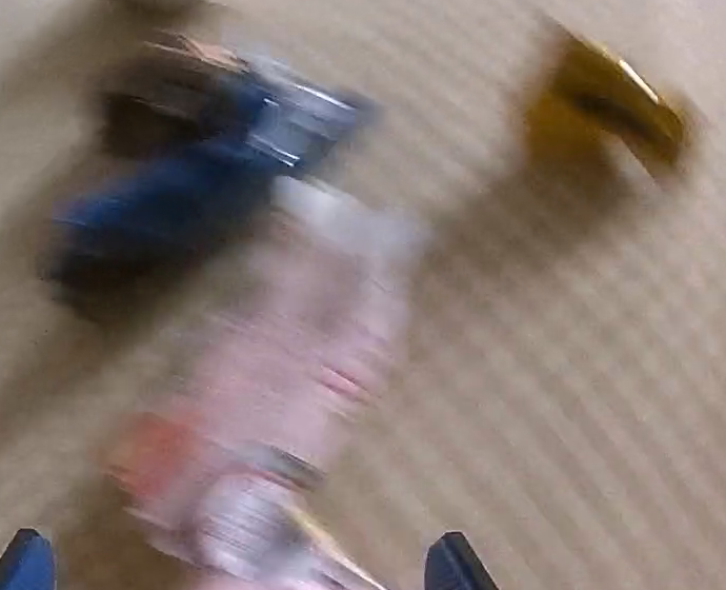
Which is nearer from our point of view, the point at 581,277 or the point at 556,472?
the point at 556,472

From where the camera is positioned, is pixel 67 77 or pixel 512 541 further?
pixel 67 77

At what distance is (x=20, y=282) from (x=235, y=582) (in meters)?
0.146

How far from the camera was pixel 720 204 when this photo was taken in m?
0.216

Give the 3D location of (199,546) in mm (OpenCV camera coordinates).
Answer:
(-38, 59, 142)

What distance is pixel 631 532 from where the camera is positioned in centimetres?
16.7

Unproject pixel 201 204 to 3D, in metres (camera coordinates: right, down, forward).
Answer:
(-0.045, -0.026, 0.180)

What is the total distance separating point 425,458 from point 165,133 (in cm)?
13.4

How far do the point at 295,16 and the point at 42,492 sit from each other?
0.723ft

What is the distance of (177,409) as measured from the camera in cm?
15.7

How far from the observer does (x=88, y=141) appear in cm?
24.5

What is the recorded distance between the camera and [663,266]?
0.673 ft

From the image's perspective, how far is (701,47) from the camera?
10.01 inches

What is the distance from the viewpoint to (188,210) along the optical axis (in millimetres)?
179

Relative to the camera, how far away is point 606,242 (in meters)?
0.210

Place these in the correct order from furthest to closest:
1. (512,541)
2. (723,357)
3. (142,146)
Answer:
(142,146) > (723,357) > (512,541)

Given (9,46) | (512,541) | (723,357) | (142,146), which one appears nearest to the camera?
(512,541)

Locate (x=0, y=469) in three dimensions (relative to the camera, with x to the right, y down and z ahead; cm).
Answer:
(-11.9, 5.6, 18.4)

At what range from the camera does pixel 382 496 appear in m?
0.177

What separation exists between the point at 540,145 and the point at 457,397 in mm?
88

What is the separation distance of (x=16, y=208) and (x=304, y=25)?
14.5cm

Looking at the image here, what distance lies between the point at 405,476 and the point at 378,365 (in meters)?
0.035
